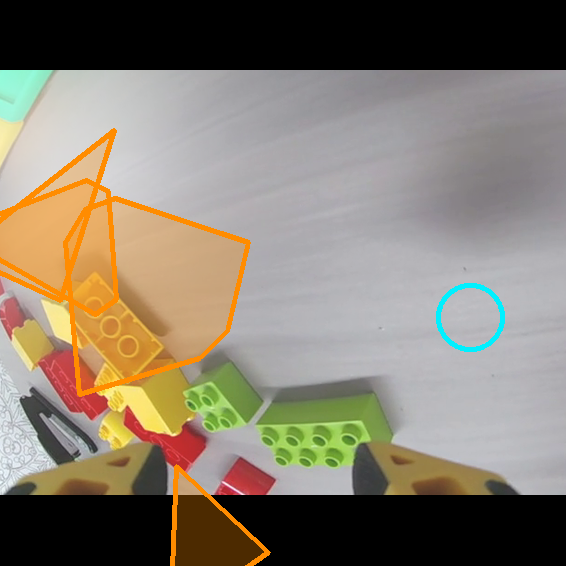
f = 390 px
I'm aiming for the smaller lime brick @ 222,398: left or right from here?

Left

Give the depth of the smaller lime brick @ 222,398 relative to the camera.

19.5 cm

